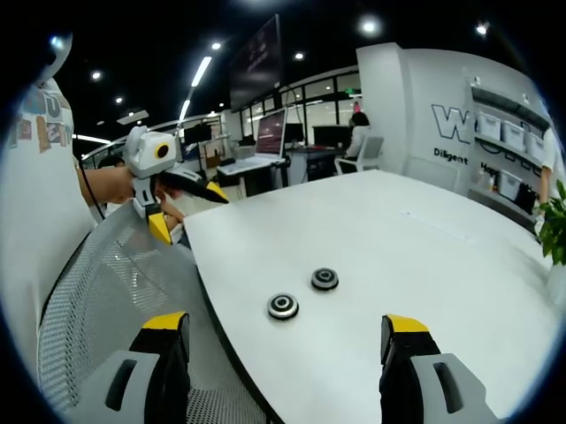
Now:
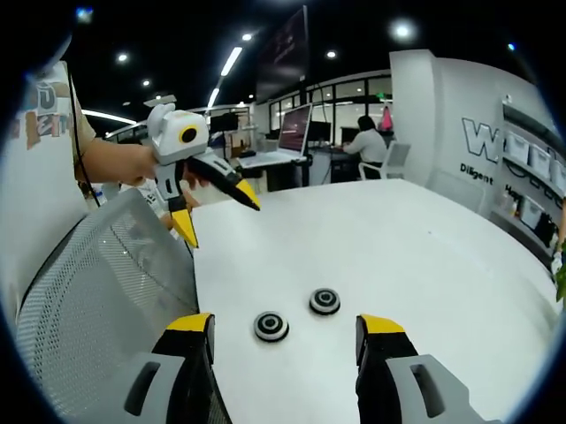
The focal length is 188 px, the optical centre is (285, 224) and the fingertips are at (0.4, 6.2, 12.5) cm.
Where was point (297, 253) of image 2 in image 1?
[291, 244]
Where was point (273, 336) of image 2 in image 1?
[286, 313]
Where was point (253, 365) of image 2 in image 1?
[271, 344]
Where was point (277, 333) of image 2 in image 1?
[289, 311]
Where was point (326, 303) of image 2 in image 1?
[326, 280]
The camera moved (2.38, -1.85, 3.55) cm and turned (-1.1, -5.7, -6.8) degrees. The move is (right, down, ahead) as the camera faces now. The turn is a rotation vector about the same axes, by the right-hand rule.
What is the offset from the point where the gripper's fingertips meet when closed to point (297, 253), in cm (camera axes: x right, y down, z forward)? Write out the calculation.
Match in image 1: (291, 244)
Lens distortion: too large to triangulate
Depth ≈ 36.4 cm
Right of the camera ≈ 2.4 cm
Down from the camera ≈ 5.8 cm
From the fingertips = (right, down, depth) − fingertips = (2.4, 5.8, 36.4) − (0.4, 6.2, 12.5) = (2.0, -0.4, 23.9) cm
If I closed now, would that point be between the fingertips? no
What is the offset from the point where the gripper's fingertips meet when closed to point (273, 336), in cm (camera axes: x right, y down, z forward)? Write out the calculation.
Match in image 1: (286, 313)
Lens distortion: too large to triangulate
Depth ≈ 19.2 cm
Right of the camera ≈ -1.4 cm
Down from the camera ≈ 13.1 cm
From the fingertips = (right, down, depth) − fingertips = (-1.4, 13.1, 19.2) − (0.4, 6.2, 12.5) = (-1.8, 6.9, 6.7) cm
If I closed now, would that point be between the fingertips? no
